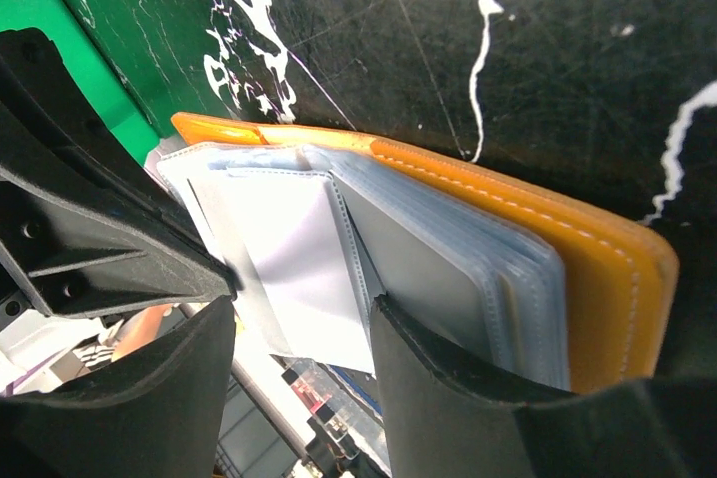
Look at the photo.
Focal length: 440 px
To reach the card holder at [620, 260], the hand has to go right.
